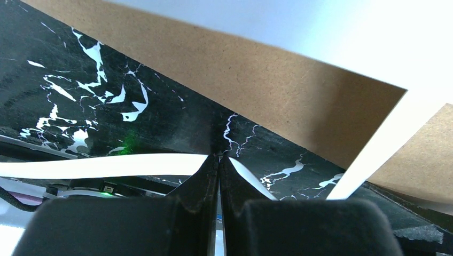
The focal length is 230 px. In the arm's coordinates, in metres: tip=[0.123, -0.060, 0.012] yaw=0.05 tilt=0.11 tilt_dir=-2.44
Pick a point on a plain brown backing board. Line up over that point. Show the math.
Plain brown backing board: pixel (321, 105)
Spot straight below the gripper: (218, 157)
Offset right in the image ≈ 0.045 m
Offset up in the image ≈ 0.058 m
Image right, in the arm's axes = (cos(yaw), sin(yaw)) = (cos(0.05), sin(0.05)) = (0.999, 0.050)
Image up, in the arm's axes = (-sin(yaw), cos(yaw)) = (-0.050, 0.999)
Move = offset right × image right + offset up × image up = 0.045 × (0.999, 0.050) + 0.058 × (-0.050, 0.999) = (0.042, 0.060) m
Target = tip + move = (0.123, -0.060) + (0.042, 0.060) = (0.165, 0.000) m
Distance to move = √(0.042² + 0.060²) = 0.073 m
Lined up to begin with (within 0.02 m)? 0.073 ≥ 0.02, so no
